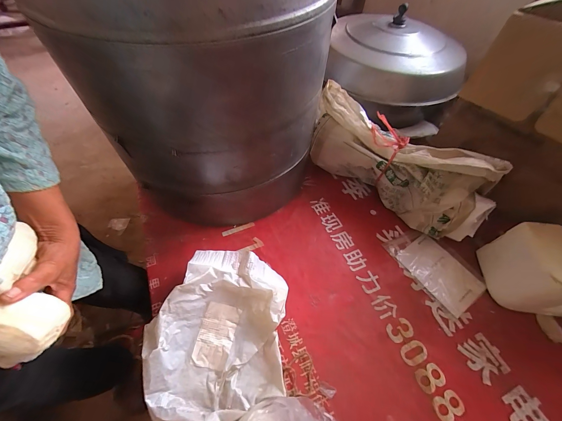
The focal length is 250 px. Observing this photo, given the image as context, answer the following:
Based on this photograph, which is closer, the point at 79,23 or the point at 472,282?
the point at 79,23

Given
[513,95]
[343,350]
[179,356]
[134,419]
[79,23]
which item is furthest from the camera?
[134,419]

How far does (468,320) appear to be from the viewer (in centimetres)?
57.5

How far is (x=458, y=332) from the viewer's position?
56.5 centimetres

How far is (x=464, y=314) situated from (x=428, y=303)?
0.080m

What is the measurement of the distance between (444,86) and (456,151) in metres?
0.370

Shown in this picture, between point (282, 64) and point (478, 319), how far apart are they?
0.696m

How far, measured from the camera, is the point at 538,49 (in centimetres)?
53.1

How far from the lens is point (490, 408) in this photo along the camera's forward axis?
1.614 ft

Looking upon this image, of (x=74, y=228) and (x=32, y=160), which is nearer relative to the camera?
(x=32, y=160)

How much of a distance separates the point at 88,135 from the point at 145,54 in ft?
5.046

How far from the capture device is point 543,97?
0.515 metres

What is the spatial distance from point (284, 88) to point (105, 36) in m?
0.259

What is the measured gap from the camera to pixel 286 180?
2.172ft

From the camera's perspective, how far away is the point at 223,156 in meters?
0.494

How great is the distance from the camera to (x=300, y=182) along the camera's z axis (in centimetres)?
74.3

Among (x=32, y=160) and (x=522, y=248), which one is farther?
(x=522, y=248)

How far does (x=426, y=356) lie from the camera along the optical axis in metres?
0.538

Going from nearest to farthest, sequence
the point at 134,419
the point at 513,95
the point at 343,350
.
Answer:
1. the point at 343,350
2. the point at 513,95
3. the point at 134,419

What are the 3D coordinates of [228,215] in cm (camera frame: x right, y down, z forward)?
(-14.2, 1.4, 67.3)

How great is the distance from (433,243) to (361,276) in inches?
9.18

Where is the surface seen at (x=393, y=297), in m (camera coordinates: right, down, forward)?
(0.277, 0.214, 0.607)

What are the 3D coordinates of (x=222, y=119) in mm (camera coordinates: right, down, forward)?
(-101, -156, 423)
